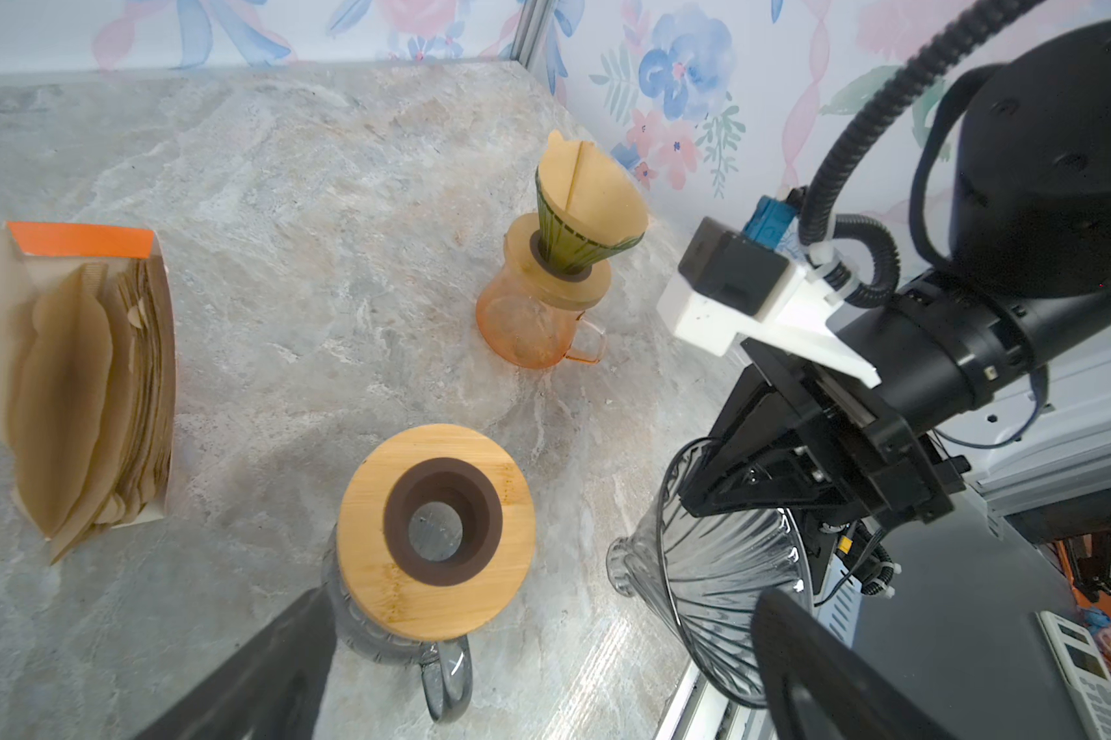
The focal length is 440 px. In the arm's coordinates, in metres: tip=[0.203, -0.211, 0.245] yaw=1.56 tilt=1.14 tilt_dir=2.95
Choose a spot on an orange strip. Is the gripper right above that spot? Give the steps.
Orange strip: pixel (62, 240)
Spot straight below the gripper: (402, 678)
Offset right in the picture: about -0.211 m
Offset up in the picture: about 0.161 m
Picture right, in the arm's axes = (cos(yaw), sin(yaw)) = (cos(1.56), sin(1.56)) = (0.011, 1.000)
Picture up, in the arm's axes = (-sin(yaw), cos(yaw)) = (-1.000, 0.011)
Move = offset right * picture right + offset up * picture up = -0.211 * (0.011, 1.000) + 0.161 * (-1.000, 0.011) = (-0.163, -0.209) m
New position = tip + move = (0.203, -0.211) + (-0.163, -0.209) = (0.040, -0.420) m
Length of the move = sqrt((-0.163)^2 + (-0.209)^2) = 0.265 m
Lined up (within 0.02 m)? 0.265 >= 0.02, so no
